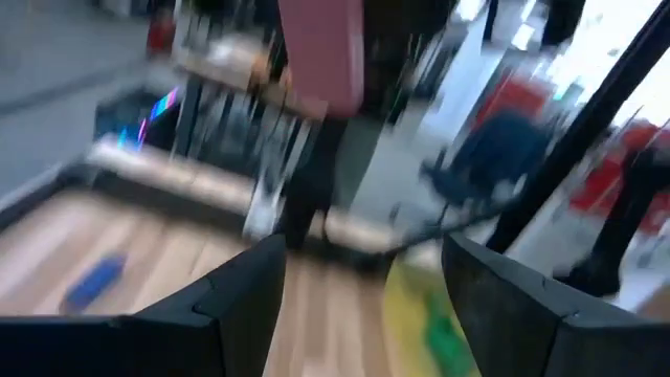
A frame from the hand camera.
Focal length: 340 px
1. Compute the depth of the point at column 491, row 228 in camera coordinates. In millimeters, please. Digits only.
603
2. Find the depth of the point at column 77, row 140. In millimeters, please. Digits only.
2089
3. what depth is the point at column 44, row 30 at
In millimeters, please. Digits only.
3313
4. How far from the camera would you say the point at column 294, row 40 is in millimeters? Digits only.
134
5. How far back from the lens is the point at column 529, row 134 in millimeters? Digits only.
2271
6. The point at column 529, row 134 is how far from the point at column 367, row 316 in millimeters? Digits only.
2204
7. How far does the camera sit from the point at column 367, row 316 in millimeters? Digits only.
548
